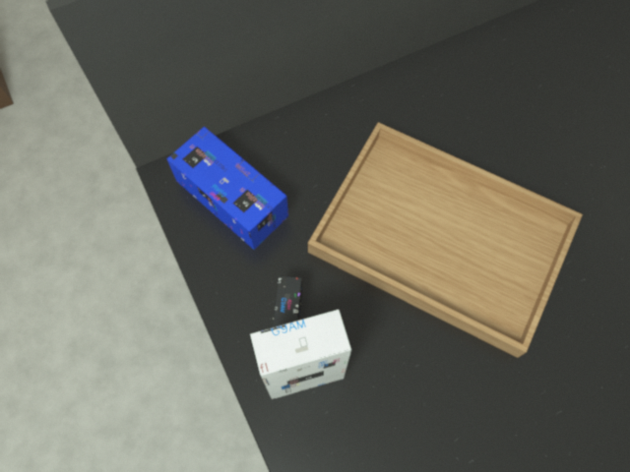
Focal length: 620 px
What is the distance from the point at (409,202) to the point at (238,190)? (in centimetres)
around 29 centimetres
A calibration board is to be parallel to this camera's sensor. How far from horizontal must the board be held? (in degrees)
around 22 deg
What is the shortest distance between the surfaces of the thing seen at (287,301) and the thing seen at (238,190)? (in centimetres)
around 8 centimetres
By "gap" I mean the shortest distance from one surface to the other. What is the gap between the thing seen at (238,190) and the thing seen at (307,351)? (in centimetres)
around 19 centimetres
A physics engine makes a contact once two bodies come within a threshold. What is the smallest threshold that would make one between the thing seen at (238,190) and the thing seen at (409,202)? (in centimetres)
around 6 centimetres
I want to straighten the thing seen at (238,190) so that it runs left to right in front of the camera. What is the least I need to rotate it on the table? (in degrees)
around 43 deg
